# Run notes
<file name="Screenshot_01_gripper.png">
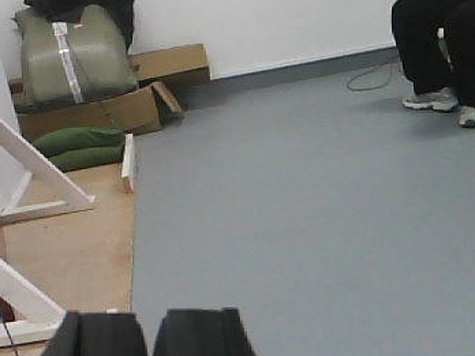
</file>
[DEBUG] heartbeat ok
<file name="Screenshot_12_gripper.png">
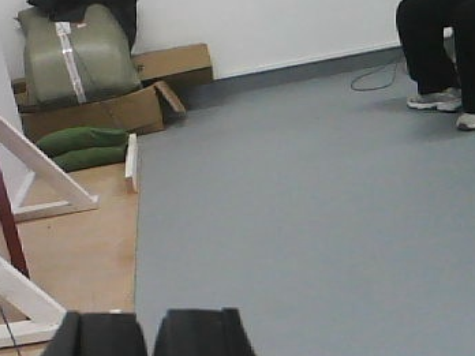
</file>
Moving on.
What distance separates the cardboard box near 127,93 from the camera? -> 355 cm
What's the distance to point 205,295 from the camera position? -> 196 cm
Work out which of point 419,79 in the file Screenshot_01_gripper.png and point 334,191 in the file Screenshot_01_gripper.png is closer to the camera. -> point 334,191 in the file Screenshot_01_gripper.png
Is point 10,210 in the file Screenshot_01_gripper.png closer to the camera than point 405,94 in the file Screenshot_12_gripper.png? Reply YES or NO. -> YES
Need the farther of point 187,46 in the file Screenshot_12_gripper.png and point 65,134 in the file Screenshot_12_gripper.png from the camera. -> point 187,46 in the file Screenshot_12_gripper.png
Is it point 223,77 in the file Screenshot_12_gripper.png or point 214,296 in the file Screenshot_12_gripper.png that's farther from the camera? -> point 223,77 in the file Screenshot_12_gripper.png
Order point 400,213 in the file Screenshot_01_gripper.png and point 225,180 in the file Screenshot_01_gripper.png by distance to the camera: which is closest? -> point 400,213 in the file Screenshot_01_gripper.png
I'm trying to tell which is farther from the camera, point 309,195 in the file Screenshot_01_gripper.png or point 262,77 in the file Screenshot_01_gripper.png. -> point 262,77 in the file Screenshot_01_gripper.png
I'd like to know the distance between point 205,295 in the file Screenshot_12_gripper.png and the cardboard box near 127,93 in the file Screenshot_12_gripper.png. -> 184 cm
